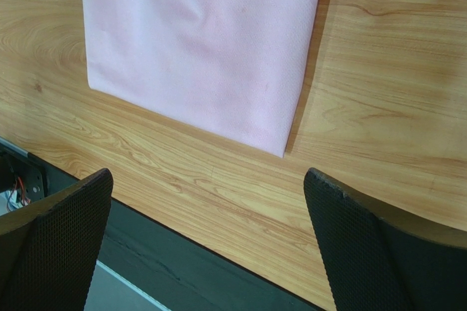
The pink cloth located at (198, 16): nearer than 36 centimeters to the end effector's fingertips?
Yes
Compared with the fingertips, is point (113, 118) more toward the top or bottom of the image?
Top
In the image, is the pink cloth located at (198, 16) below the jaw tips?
No
